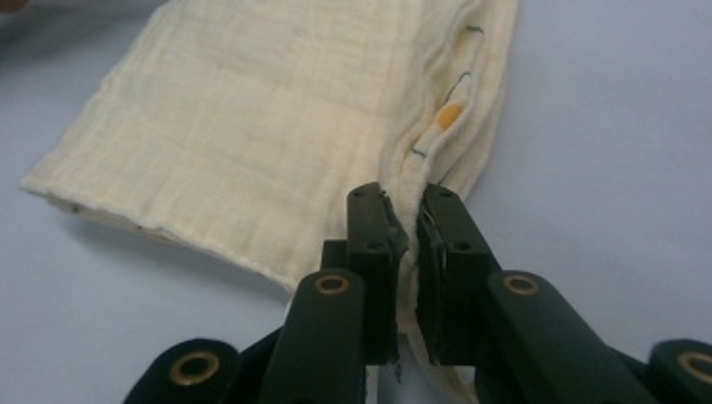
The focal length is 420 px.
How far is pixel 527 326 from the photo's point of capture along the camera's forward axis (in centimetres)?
5.9

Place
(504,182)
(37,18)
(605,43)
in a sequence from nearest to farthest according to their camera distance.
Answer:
1. (504,182)
2. (605,43)
3. (37,18)

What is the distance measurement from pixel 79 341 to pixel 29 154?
9.4 centimetres

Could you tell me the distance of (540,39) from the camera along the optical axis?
139 millimetres

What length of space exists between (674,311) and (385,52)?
11.3 cm

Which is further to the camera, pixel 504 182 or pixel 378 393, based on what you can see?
pixel 504 182

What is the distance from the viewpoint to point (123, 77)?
0.557 feet

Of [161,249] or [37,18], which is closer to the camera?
[161,249]

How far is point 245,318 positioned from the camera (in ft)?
0.333

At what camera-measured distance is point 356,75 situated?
5.60 inches

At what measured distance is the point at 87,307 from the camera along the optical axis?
0.458 feet

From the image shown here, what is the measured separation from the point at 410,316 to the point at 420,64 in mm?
78

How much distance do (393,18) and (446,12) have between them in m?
0.023

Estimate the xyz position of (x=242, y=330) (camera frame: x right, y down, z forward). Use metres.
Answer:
(-0.027, 0.030, 0.100)

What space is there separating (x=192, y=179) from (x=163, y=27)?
3.56 inches

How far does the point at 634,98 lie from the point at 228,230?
124 mm

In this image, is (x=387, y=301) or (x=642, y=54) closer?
(x=387, y=301)

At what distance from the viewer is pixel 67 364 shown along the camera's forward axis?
0.133 m

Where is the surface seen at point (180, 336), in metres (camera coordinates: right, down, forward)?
(-0.052, 0.040, 0.125)

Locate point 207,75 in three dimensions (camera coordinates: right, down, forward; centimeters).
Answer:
(-5.7, -4.9, 16.0)

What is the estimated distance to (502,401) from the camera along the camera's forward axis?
0.064m

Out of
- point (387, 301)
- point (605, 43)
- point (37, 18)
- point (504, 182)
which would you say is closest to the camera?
point (387, 301)

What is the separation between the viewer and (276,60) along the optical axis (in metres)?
0.157
